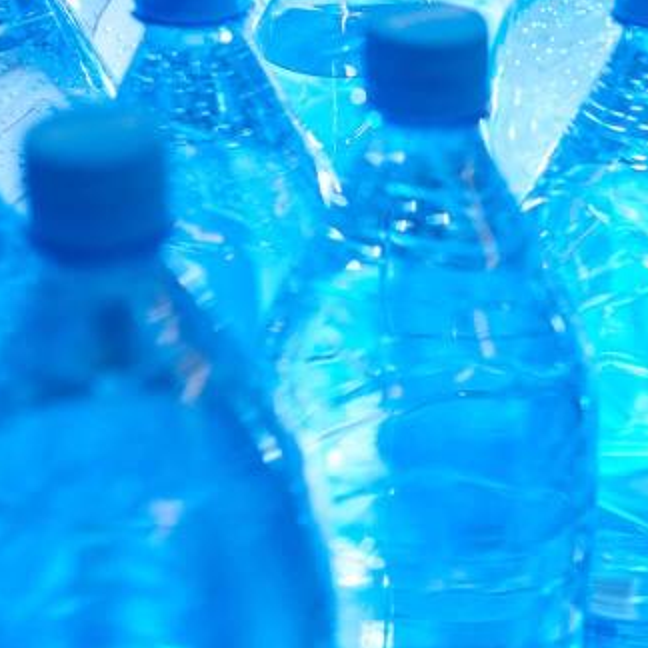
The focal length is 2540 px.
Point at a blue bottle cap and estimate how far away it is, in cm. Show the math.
Position in the image: (97, 185)
Edges: (79, 105), (115, 259)
Span in pixels = sqrt((115 - 79)^2 + (259 - 105)^2) = 158 px
Physical span: about 3.2 cm
Depth = focal length * physical span / span in pixels = 2540 * 3.2 / 158 = 51.4 cm
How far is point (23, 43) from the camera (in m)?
0.68
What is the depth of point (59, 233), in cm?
51.8
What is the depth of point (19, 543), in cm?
54.7
